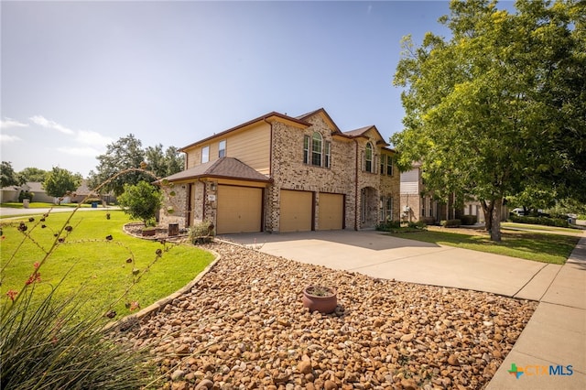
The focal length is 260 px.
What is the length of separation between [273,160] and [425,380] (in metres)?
12.7

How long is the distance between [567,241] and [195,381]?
21905 mm

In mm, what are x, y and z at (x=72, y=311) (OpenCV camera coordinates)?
(-2049, 1086, 2463)

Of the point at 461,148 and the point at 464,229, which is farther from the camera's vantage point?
the point at 464,229

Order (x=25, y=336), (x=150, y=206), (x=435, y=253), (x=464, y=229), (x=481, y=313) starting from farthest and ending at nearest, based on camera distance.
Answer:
(x=464, y=229)
(x=150, y=206)
(x=435, y=253)
(x=481, y=313)
(x=25, y=336)

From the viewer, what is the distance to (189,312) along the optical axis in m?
4.45

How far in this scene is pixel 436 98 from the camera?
15.8 m

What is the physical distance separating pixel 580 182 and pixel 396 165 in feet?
35.9

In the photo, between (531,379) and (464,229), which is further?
(464,229)

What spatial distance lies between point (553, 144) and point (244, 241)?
1524cm

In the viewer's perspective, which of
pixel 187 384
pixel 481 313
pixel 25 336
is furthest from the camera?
pixel 481 313

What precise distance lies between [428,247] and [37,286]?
12.6m

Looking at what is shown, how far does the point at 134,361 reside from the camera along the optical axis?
8.13 feet

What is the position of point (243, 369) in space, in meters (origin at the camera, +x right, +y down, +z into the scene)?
(-0.57, 2.00, 3.04)

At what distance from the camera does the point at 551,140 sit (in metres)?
12.7

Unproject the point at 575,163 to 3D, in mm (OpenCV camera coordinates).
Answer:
(14404, -1611, 13500)

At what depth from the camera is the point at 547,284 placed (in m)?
6.43

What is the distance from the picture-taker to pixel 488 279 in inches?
261

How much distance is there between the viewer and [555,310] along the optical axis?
480 cm

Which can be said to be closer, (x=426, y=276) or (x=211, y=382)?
(x=211, y=382)

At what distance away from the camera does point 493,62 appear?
13000 millimetres

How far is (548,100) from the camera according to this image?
12.3m

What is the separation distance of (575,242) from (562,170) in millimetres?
5885
